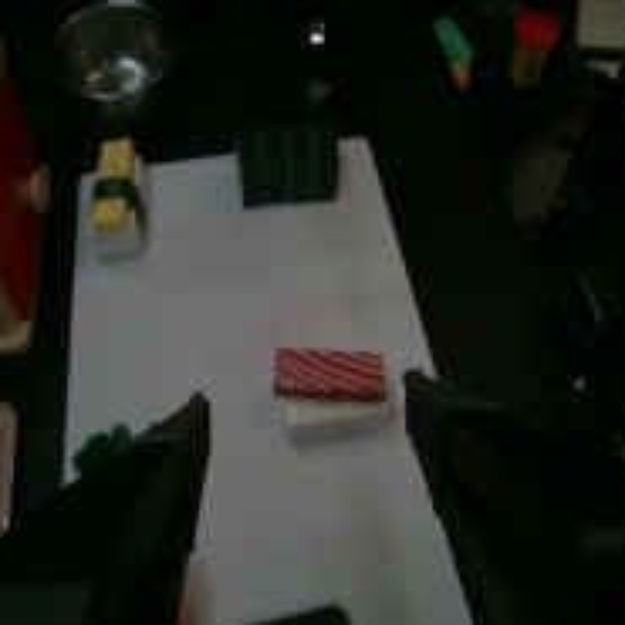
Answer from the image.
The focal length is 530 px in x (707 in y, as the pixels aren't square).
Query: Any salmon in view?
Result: Yes.
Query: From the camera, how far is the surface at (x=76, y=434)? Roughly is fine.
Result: Around 35 centimetres.
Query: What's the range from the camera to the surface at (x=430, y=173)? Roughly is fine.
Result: Around 48 centimetres.
